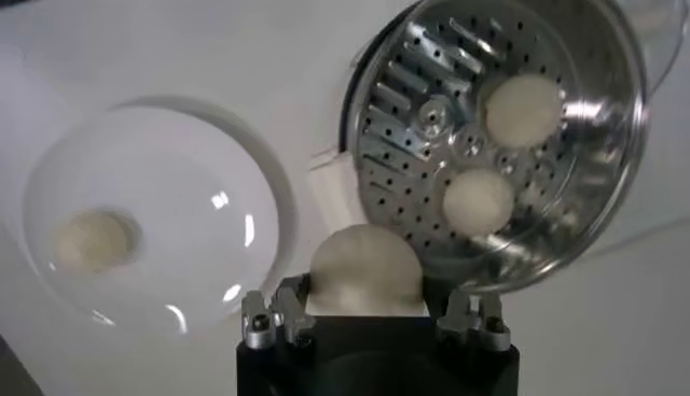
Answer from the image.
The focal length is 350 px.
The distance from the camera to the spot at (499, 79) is 38 centimeters.
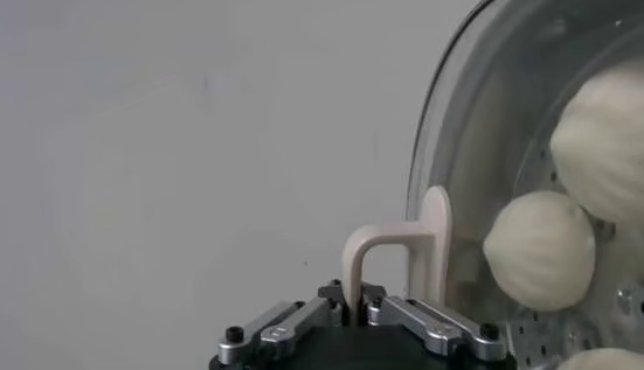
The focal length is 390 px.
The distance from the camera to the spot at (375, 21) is 49 centimeters.
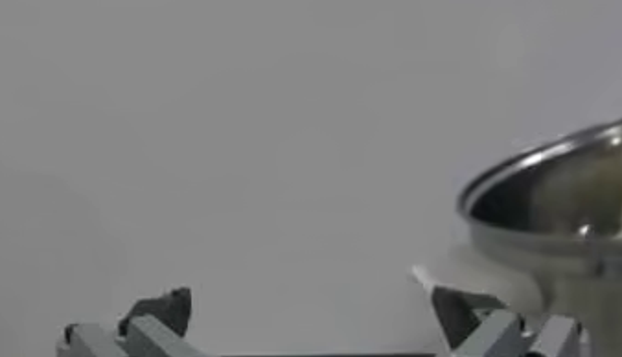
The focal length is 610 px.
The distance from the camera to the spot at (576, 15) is 64 centimeters.
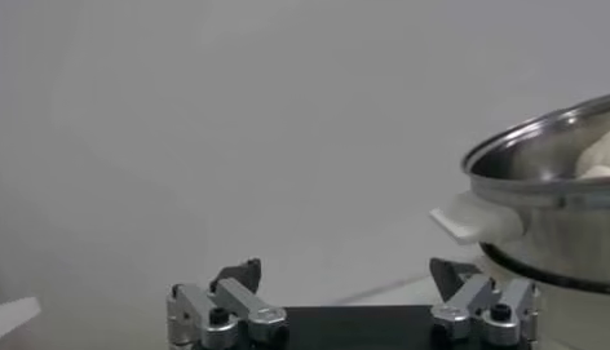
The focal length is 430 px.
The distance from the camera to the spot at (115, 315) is 71 centimeters.
